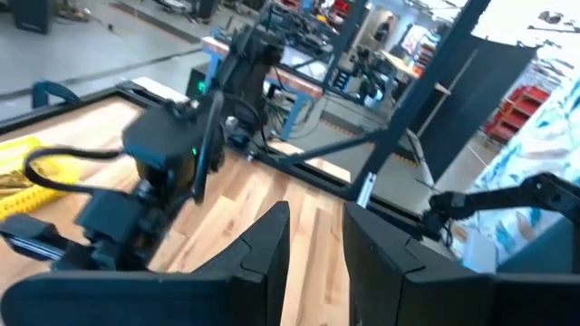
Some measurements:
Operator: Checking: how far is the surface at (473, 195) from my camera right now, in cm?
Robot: 77.7cm
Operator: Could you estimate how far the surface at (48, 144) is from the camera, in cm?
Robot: 57.3cm
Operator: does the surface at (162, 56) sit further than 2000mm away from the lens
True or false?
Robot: True
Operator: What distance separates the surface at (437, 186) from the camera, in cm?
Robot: 339.0cm
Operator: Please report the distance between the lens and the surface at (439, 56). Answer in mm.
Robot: 637mm
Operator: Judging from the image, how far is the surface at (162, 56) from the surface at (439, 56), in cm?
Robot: 378.0cm
